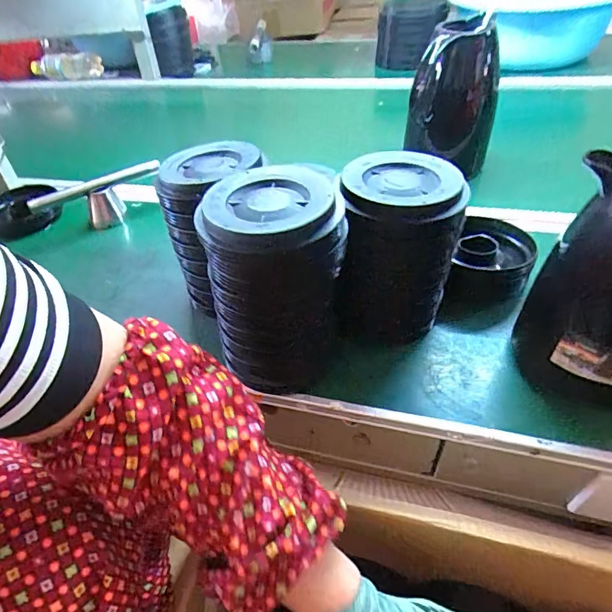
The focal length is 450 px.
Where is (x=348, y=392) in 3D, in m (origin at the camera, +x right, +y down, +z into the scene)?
(0.042, 0.087, 0.445)

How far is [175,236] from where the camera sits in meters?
0.486

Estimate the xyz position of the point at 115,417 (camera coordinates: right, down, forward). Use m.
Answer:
(-0.118, 0.069, 0.267)

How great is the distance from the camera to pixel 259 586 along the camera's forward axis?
0.944 feet

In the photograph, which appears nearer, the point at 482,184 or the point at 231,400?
the point at 231,400

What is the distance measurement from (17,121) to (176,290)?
3.670ft

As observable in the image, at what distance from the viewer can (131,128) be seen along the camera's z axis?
126.5 cm

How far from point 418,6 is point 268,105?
0.371 meters

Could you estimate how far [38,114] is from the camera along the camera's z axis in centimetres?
130.8

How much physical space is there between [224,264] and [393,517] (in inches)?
10.25

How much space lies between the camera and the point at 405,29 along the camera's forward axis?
1.102 meters

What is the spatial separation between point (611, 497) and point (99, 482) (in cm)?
47.4

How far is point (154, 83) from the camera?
1166mm

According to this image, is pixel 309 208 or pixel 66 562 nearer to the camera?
pixel 66 562

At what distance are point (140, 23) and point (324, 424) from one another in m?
1.104

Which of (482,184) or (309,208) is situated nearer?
(309,208)

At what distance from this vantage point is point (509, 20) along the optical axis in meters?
0.881

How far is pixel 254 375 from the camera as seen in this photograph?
44.1cm

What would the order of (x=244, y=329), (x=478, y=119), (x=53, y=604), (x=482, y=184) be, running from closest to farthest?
(x=53, y=604) → (x=244, y=329) → (x=478, y=119) → (x=482, y=184)

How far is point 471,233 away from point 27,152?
4.492 feet

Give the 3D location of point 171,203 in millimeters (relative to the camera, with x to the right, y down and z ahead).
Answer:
(-136, -103, 451)

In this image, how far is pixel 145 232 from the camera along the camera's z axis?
28.34 inches

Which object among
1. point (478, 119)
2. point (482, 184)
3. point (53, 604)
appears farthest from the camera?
point (482, 184)
